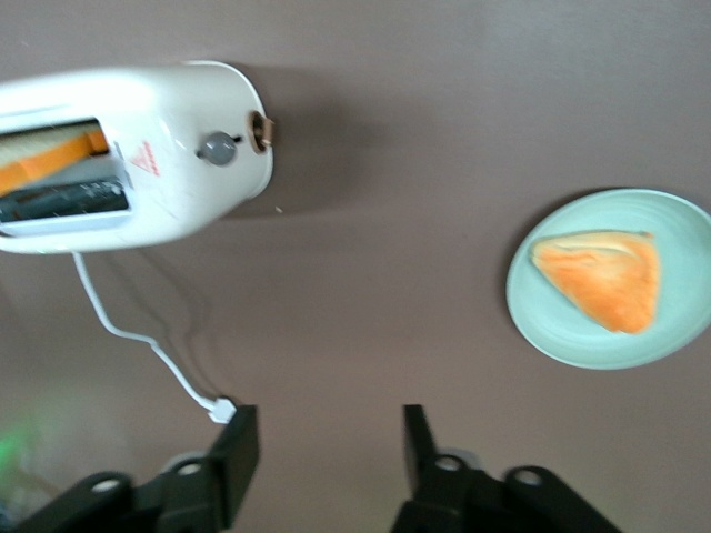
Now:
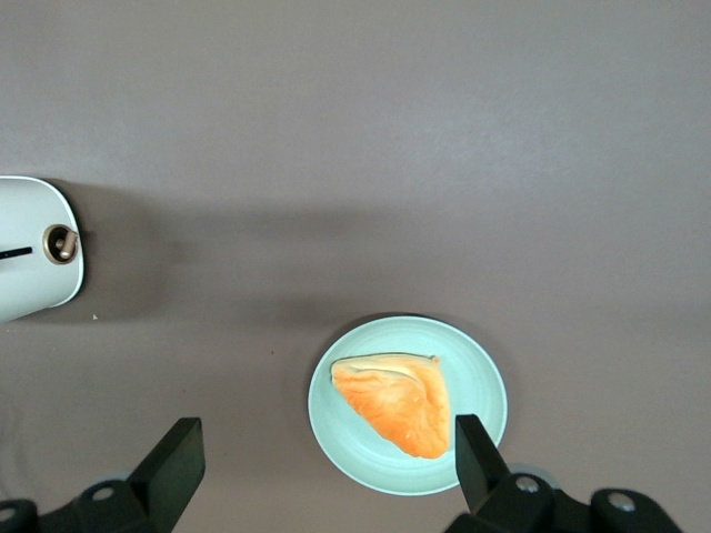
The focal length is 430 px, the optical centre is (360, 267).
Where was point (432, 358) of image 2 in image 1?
[645, 234]
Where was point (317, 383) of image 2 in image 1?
[515, 265]
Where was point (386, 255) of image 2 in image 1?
[604, 124]
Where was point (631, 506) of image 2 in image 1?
on the gripper
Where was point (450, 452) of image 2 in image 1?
[652, 328]
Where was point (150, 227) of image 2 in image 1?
[337, 109]
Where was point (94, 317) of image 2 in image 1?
[278, 209]
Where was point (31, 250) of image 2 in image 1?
[241, 139]
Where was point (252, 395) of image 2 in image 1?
[441, 280]
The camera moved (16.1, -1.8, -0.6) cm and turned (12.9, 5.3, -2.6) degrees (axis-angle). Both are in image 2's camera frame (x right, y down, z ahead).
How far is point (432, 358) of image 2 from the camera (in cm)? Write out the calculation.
Match in image 1: (645, 234)
Lens distortion: small
With the camera's turn undone = (645, 234) rotated by (-12.9, -5.3, 2.6) degrees = (593, 342)
Parallax in x = 593 - 432 = 161 px
Pixels from centre = 593 - 360 = 233 px
Depth = (focal length * move right - pixels from centre * move ahead) / parallax = (430 * 16.1 - 233 * (-0.6)) / 161 = (6923 - (-139.8)) / 161 = 7062.8 / 161 = 43.9 cm
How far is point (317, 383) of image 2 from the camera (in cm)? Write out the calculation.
Match in image 1: (515, 265)
Lens distortion: small
With the camera's turn undone = (515, 265) rotated by (-12.9, -5.3, 2.6) degrees = (472, 368)
Parallax in x = 472 - 317 = 155 px
Pixels from centre = 472 - 360 = 112 px
Depth = (focal length * move right - pixels from centre * move ahead) / parallax = (430 * 16.1 - 112 * (-0.6)) / 155 = (6923 - (-67.2)) / 155 = 6990.2 / 155 = 45.1 cm
